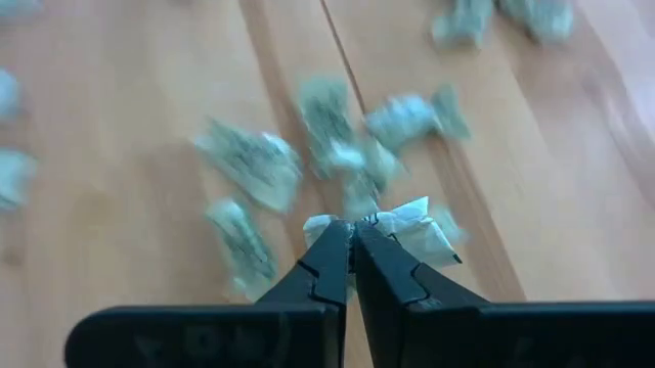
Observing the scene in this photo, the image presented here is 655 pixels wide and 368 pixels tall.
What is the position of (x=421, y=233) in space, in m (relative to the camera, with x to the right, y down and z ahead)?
(0.043, 0.023, 0.150)

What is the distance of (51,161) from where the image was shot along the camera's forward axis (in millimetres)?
162

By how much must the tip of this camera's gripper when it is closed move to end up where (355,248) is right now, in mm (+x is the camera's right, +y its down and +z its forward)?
(-2, 0, -16)

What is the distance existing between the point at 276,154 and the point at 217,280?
0.07 m

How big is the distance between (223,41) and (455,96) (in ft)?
0.42

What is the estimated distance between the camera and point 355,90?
176mm

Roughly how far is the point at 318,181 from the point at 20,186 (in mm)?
142

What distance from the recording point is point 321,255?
0.08 m

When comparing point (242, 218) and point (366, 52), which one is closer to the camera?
point (242, 218)

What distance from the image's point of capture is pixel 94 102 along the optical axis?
16.9cm

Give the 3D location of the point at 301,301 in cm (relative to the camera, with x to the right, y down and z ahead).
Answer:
(-0.4, 2.1, 6.0)

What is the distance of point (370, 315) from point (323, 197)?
0.277 ft

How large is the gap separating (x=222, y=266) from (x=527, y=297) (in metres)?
0.15

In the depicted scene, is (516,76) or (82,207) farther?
(516,76)

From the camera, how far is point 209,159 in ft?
0.54

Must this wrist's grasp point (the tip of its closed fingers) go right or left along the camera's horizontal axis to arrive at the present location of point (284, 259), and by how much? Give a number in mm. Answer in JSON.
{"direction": "left", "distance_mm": 30}

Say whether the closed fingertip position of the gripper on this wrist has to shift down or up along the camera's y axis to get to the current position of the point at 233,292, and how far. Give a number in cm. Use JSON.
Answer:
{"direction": "down", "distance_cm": 3.2}

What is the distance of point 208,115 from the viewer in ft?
0.56

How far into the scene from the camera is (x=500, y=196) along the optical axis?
0.550 feet

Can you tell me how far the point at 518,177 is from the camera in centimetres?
17.0

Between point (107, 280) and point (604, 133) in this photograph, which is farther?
point (604, 133)

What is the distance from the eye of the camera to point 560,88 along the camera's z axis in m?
0.18

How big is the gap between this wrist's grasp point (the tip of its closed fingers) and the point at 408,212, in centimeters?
5.3

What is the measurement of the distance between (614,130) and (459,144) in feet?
0.29

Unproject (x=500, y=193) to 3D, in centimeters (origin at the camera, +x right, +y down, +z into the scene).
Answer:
(8.9, 0.6, 16.8)
